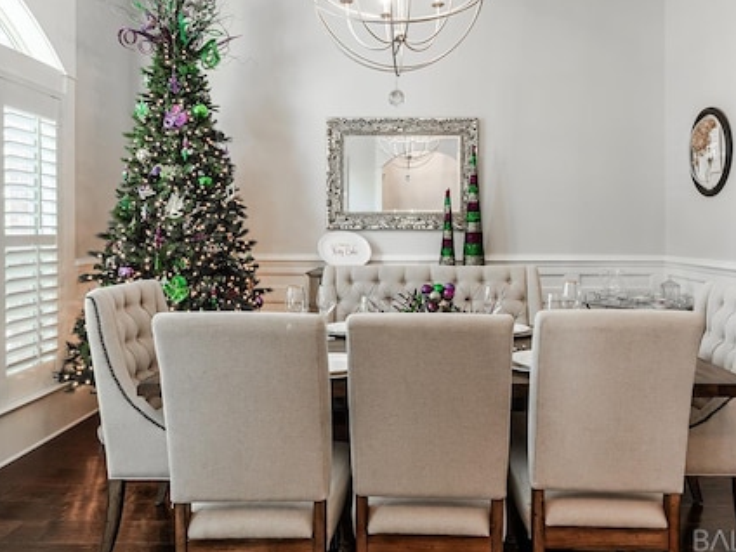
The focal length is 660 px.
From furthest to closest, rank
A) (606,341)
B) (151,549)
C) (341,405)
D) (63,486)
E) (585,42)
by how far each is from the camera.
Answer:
(585,42)
(63,486)
(151,549)
(341,405)
(606,341)

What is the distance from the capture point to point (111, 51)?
457 cm

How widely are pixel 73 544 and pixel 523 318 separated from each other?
2.38 metres

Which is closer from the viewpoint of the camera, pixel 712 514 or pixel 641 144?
pixel 712 514

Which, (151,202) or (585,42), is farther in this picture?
(585,42)

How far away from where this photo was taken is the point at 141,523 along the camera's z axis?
2.89m

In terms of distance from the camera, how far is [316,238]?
4907mm

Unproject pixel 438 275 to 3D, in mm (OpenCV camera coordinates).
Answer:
(413, -8, 3801)

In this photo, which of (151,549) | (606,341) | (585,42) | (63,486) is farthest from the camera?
(585,42)

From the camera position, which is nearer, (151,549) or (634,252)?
(151,549)

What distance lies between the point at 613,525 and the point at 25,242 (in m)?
3.23

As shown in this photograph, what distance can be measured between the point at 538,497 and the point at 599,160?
3419mm

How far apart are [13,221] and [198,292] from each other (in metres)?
1.01

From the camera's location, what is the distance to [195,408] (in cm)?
188

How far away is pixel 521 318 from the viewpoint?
3684 mm

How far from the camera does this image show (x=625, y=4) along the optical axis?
15.2ft

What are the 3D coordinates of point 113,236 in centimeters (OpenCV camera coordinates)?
(-144, -23, 382)

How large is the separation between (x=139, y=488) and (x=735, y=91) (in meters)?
3.89

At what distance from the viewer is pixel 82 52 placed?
4204 millimetres

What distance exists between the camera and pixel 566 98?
4699mm

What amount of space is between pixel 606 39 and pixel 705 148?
3.93ft

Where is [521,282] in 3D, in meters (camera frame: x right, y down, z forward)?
(0.89, 0.03, 3.75)

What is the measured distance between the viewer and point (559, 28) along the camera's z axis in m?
4.67
